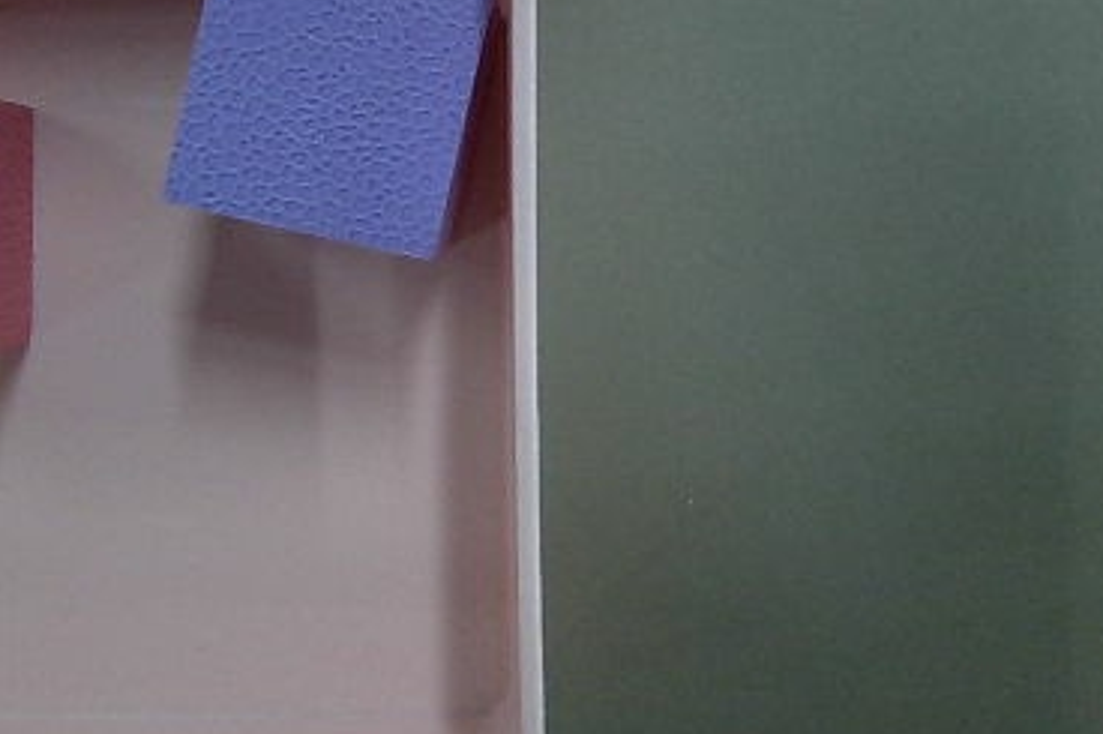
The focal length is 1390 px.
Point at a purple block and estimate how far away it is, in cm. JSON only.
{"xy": [334, 58], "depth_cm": 29.9}
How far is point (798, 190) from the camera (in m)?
0.357
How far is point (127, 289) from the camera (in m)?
0.360
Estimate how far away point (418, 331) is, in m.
0.358
